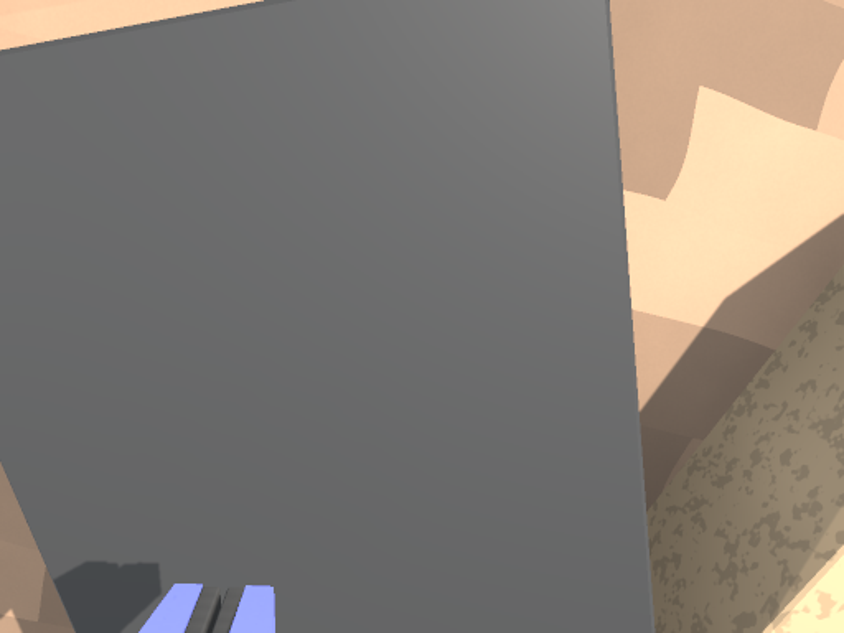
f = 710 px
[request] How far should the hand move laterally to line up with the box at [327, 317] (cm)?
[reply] 1.1 centimeters right
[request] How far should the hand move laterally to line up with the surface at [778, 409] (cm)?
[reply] 11.3 centimeters right
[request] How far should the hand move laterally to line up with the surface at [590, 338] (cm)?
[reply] 5.3 centimeters right
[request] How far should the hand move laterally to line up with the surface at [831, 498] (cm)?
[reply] 11.0 centimeters right
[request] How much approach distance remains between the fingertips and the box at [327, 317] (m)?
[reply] 0.032 meters
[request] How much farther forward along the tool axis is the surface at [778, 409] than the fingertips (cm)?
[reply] 8.0 centimeters
